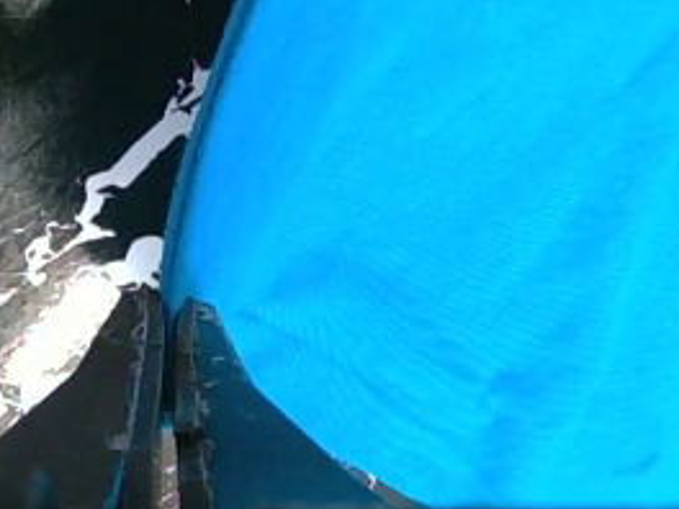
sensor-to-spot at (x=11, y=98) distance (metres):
0.171
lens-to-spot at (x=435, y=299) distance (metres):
0.258
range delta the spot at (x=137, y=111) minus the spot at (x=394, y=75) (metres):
-0.029
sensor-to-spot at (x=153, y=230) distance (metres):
0.200
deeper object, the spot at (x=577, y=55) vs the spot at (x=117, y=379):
spot at (x=577, y=55)
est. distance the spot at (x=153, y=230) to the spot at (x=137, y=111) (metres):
0.027
